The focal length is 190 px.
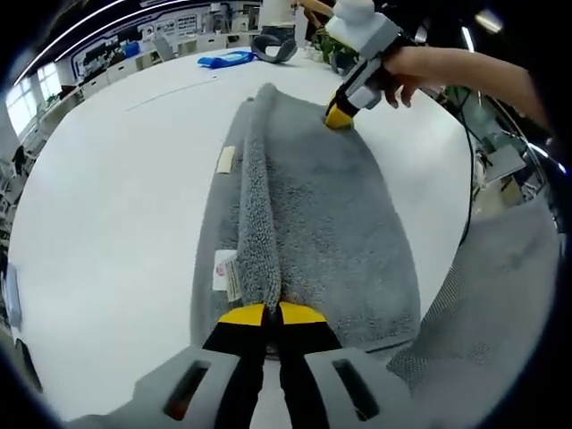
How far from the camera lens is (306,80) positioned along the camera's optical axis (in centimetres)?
39.4

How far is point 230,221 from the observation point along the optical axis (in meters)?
0.16

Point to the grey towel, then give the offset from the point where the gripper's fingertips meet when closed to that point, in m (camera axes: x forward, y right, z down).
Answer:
(313,206), offset (0.041, 0.033, -0.060)

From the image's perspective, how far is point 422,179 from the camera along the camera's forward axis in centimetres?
23.7

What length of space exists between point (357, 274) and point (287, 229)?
0.221 feet

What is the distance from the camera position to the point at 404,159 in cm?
25.6

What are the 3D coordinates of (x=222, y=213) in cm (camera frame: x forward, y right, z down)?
(16.1, -4.8, -0.4)

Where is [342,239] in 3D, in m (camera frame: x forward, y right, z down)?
(0.150, 0.053, 0.019)

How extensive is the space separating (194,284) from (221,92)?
35.2 cm

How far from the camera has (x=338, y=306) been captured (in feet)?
0.40

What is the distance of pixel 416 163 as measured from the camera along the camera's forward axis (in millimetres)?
258

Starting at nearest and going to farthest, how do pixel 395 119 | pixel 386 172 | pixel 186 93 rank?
pixel 386 172 → pixel 186 93 → pixel 395 119

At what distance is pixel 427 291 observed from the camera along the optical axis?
0.468ft

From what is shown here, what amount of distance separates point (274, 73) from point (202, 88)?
0.688ft

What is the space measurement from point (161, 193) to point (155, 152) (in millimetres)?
79

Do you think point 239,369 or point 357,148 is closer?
point 239,369

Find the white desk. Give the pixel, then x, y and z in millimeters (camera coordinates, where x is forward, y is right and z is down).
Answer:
(116, 206), at (153, -180, -13)

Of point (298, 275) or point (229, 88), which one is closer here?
point (298, 275)

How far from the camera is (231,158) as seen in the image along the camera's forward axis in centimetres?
19.8
